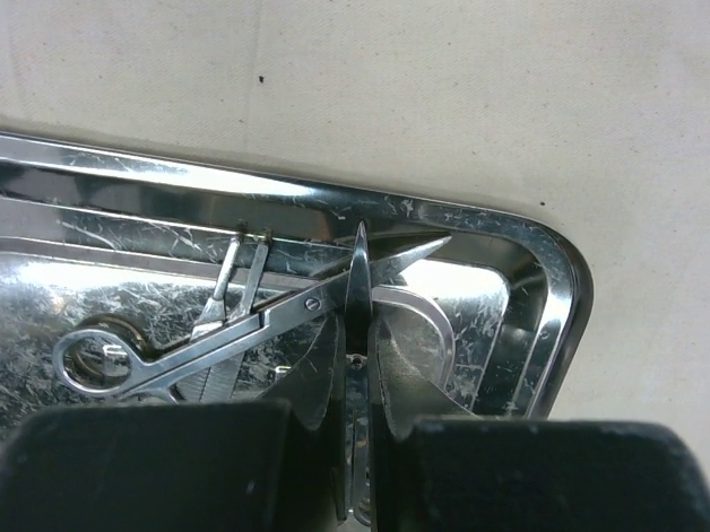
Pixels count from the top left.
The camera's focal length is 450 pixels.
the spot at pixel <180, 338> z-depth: 15 cm
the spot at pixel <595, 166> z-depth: 14 cm
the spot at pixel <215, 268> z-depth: 14 cm
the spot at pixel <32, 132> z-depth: 12 cm
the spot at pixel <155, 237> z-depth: 14 cm
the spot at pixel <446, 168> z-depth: 13 cm
